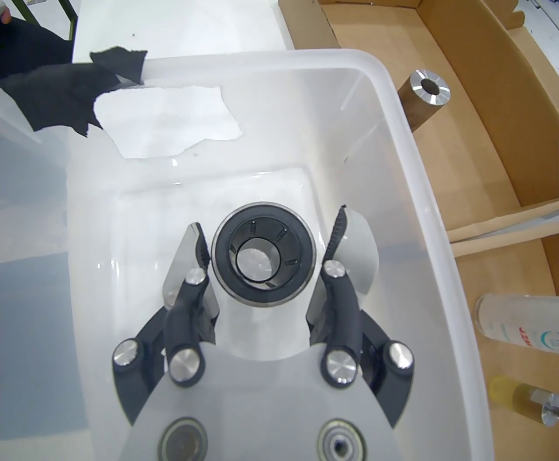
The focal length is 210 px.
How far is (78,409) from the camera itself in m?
0.137

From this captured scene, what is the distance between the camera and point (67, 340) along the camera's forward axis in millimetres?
147

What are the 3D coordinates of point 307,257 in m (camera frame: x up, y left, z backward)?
(-0.018, -0.018, -0.102)

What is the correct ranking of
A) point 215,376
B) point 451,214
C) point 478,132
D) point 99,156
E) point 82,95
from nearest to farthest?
point 215,376 < point 82,95 < point 99,156 < point 451,214 < point 478,132

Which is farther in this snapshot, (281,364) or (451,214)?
(451,214)

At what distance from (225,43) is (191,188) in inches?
7.02

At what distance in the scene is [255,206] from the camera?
10.8cm

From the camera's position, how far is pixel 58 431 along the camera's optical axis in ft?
0.432

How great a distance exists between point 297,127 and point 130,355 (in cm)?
14.8

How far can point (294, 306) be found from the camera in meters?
0.165

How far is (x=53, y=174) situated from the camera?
0.565 feet

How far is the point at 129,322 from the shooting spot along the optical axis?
0.504 ft

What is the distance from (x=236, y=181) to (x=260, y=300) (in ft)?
0.384

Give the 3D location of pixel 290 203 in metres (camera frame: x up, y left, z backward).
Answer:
(0.016, -0.017, -0.185)

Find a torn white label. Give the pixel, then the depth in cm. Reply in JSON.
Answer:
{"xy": [170, 118], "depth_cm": 11.5}

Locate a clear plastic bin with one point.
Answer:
[419,184]

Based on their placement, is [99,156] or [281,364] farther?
[99,156]

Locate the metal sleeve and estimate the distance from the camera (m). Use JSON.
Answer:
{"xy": [426, 98], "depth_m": 0.158}

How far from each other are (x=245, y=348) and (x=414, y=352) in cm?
11.1

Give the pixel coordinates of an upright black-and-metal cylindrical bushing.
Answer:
[262,255]

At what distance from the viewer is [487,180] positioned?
0.203 m
